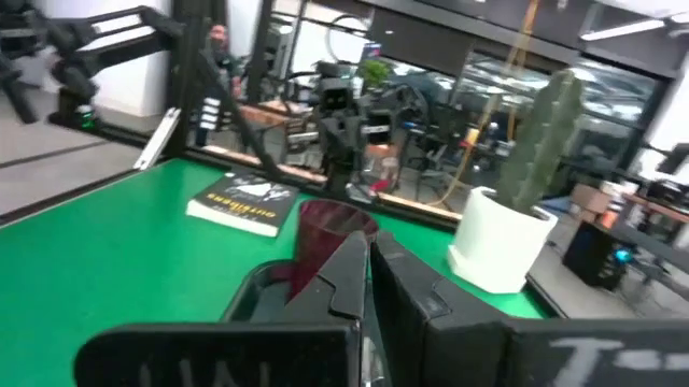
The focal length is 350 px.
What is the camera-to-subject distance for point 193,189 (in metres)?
0.64

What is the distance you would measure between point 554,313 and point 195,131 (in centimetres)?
82.0

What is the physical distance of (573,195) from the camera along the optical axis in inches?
203.50

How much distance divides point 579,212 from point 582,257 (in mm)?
1869

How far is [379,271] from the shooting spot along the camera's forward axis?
0.290 feet

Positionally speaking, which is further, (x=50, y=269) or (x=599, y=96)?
(x=599, y=96)

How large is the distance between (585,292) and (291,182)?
3.45 m

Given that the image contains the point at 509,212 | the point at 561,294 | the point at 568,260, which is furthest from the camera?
the point at 568,260

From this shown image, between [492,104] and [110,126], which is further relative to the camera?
[492,104]

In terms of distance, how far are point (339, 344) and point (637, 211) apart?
4578 mm

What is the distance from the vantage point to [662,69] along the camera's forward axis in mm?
4448

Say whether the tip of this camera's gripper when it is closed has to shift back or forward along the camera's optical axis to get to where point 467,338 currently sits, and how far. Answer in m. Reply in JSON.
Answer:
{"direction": "back", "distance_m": 0.065}

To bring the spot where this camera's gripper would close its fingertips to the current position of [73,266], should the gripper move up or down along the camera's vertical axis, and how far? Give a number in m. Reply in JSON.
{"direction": "down", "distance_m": 0.059}

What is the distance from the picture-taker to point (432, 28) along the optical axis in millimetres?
4594

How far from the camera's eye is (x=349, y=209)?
412mm

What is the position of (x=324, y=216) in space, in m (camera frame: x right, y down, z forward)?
(-0.021, 0.028, 0.409)

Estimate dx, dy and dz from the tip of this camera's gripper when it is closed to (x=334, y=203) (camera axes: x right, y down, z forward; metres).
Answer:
(-0.021, -0.006, 0.301)

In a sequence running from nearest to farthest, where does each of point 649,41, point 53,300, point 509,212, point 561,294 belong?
point 53,300 < point 509,212 < point 561,294 < point 649,41

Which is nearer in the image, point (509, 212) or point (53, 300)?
point (53, 300)

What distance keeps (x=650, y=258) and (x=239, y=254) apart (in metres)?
4.46

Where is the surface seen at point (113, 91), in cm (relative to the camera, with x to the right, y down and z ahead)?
(-265.0, -116.8, 400.7)

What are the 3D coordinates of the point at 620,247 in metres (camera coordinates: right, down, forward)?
(2.656, 0.526, 3.311)

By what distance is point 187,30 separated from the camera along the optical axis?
73.1 cm

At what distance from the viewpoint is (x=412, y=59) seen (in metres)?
4.70

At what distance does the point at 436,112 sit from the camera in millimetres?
4679

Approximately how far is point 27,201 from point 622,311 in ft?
12.96

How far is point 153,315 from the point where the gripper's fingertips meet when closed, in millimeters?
311
